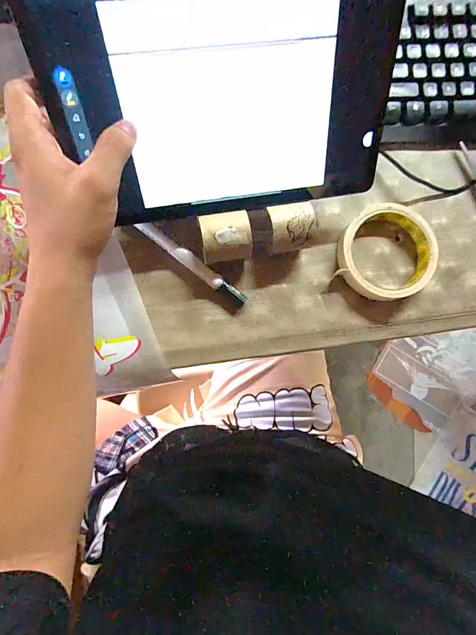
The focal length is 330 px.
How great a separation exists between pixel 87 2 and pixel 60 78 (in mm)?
45

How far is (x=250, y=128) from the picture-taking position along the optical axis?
0.27 metres

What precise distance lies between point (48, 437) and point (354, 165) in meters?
0.32

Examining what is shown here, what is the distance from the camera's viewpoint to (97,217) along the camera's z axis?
21.9 centimetres

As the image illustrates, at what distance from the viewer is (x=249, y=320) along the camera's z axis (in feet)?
1.04

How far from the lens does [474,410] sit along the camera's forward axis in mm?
1109

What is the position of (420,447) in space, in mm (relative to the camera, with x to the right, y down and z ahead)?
(624, 444, 1123)

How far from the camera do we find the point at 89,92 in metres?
0.22

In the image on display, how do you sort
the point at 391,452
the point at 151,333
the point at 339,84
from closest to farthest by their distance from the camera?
the point at 339,84 < the point at 151,333 < the point at 391,452

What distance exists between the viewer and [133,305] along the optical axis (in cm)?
30.5

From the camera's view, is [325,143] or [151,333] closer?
[325,143]

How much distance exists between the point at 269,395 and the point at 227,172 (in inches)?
13.07

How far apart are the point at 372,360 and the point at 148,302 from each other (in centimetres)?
98.2

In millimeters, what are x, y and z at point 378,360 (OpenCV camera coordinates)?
(479, 146, 1121)

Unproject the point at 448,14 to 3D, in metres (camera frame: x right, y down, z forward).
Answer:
(0.211, -0.304, 0.330)

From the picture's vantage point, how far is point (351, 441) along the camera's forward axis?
52.8 centimetres

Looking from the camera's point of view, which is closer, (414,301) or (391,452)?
(414,301)

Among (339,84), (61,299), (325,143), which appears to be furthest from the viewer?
(325,143)

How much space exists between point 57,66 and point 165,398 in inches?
20.19

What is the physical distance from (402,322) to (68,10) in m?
0.35

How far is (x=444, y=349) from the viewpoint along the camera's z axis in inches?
43.91

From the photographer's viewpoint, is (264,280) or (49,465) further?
(264,280)

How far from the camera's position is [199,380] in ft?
2.08
